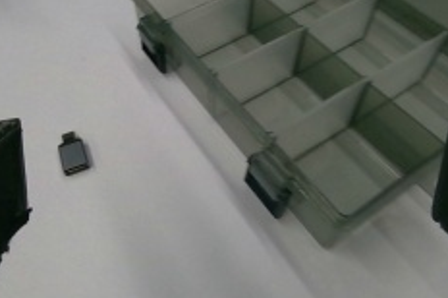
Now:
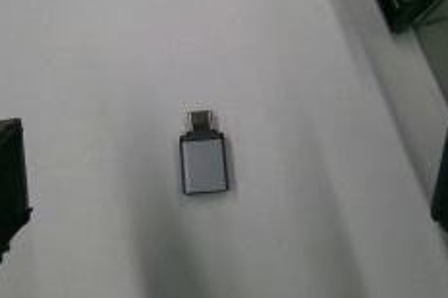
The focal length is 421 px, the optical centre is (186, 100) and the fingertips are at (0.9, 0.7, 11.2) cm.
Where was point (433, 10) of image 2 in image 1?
[168, 54]
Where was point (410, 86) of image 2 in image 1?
[178, 96]
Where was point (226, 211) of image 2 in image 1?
[91, 177]
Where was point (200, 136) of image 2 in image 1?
[68, 142]
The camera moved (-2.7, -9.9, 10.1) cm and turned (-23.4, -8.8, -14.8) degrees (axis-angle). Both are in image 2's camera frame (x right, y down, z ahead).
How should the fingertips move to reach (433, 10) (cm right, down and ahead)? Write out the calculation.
Match in image 1: (168, 54)
Lens distortion: small
With the camera's turn undone = (168, 54) rotated by (23.4, 8.8, 14.8) degrees = (274, -134)
Shift in x = 274 − 433 = -159 px
Pixels from centre = 274 − 186 = 88 px
Depth = (focal length × move right − pixels from centre × move ahead) / shift = (421 × (-2.7) − 88 × 10.1) / (-159) = (-1136.7 − 888.8) / (-159) = -2025.5 / (-159) = 12.7 cm
Right of the camera = (x − centre x) × depth / focal length = (433 − 186) × 12.7 / 421 = 7.5 cm
Down from the camera = (y − centre y) × depth / focal length = (10 − 100) × 12.7 / 421 = -2.7 cm
From the fingertips = (right, down, depth) − fingertips = (7.5, -2.7, 12.7) − (0.9, 0.7, 11.2) = (6.6, -3.4, 1.5) cm
Would the fingertips close on that exact spot? no
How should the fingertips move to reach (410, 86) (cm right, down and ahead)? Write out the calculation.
Match in image 1: (178, 96)
Lens distortion: small
With the camera's turn undone = (178, 96) rotated by (23.4, 8.8, 14.8) degrees = (271, -79)
Shift in y = -79 − 86 = -165 px
Pixels from centre = -79 − 100 = -179 px
Depth = (focal length × move down − pixels from centre × move ahead) / shift = (421 × (-9.9) − (-179) × 10.1) / (-165) = (-4167.9 − (-1807.9)) / (-165) = -2360 / (-165) = 14.3 cm
Right of the camera = (x − centre x) × depth / focal length = (410 − 186) × 14.3 / 421 = 7.6 cm
Down from the camera = (y − centre y) × depth / focal length = (86 − 100) × 14.3 / 421 = -0.5 cm
From the fingertips = (right, down, depth) − fingertips = (7.6, -0.5, 14.3) − (0.9, 0.7, 11.2) = (6.7, -1.2, 3.1) cm
Would the fingertips close on that exact spot? no
